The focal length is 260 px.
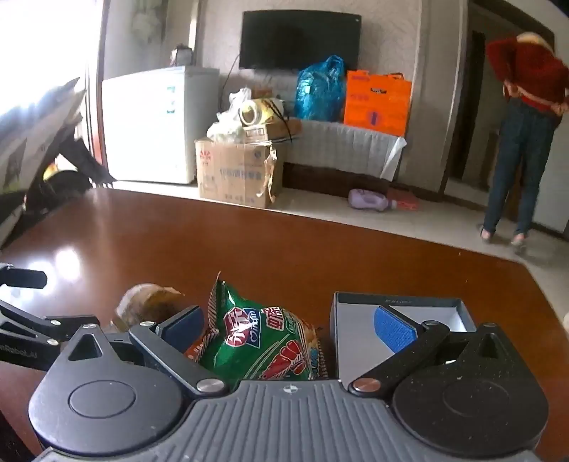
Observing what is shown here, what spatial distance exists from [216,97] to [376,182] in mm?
1545

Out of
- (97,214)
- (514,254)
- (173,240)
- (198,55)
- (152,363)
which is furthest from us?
(198,55)

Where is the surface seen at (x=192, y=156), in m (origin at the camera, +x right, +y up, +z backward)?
(-0.716, 0.618, -1.779)

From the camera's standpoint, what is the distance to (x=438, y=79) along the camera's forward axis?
156.6cm

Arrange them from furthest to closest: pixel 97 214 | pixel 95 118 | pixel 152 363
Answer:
pixel 95 118
pixel 97 214
pixel 152 363

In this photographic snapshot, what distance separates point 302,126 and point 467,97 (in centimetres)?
157.2

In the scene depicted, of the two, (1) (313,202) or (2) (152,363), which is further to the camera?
(1) (313,202)

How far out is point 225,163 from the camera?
1485 millimetres

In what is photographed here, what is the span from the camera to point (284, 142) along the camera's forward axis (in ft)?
5.118

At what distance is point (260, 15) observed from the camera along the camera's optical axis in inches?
61.86

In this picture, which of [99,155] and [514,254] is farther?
[99,155]

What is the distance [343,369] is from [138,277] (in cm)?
33.8

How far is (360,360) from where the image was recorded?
21.6 cm

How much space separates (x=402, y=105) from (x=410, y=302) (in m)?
1.522

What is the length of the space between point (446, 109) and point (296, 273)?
82.69 inches

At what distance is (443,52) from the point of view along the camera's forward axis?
4.693ft

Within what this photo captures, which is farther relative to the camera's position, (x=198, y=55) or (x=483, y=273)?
(x=198, y=55)

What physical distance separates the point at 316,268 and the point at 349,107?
1483 mm

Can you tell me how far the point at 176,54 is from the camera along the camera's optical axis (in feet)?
5.513

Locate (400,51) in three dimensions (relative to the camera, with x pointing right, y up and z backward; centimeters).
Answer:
(88.1, 150.1, -156.1)

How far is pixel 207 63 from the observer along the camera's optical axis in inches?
75.94

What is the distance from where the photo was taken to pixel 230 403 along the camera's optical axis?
5.1cm

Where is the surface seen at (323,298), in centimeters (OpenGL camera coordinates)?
(4.7, -8.2, -36.6)
